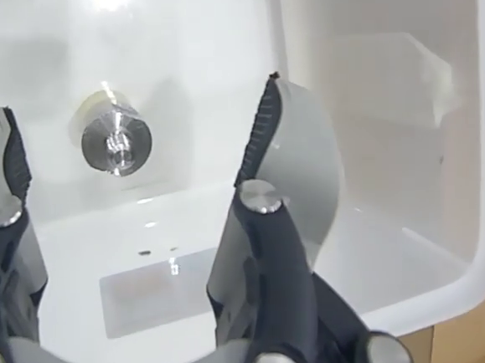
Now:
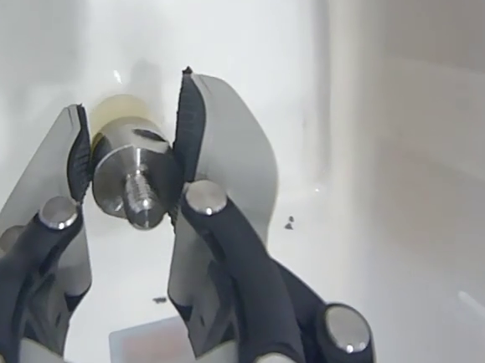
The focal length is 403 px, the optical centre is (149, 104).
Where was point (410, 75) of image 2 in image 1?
[345, 49]
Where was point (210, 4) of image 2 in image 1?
[181, 3]
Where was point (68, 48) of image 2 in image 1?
[61, 40]
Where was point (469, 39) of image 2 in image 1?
[381, 9]
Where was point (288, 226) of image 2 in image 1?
hidden
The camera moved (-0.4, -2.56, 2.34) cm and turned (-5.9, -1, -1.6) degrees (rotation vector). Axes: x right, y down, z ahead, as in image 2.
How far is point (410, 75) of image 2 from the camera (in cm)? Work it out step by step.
Match in image 1: (345, 49)
Lens distortion: too large to triangulate
Depth by eye ≈ 12.5 cm
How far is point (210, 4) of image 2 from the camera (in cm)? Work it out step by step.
Match in image 1: (181, 3)
Lens distortion: small
Corrected for the turn = (181, 3) rotated by (5.9, 1, 1.6) degrees = (193, -42)
Disparity in y = -42 - 4 = -46 px
Pixels from centre = -42 - 104 = -146 px
Depth = (focal length * move down - pixels from centre * move ahead) / disparity = (403 * (-2.56) - (-146) * 2.34) / (-46) = (-1031.68 - (-341.64)) / (-46) = -690.04 / (-46) = 15.0 cm
